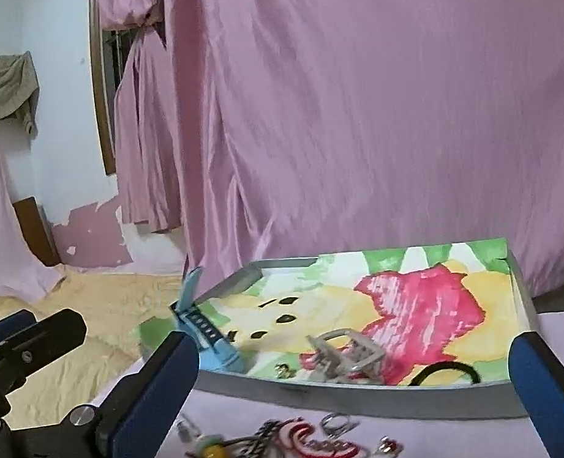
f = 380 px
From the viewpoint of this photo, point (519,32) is 0.757 metres away.
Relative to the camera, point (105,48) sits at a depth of 1.644 metres.
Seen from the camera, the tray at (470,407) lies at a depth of 0.195 metres.
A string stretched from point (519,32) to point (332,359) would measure 0.989 metres.
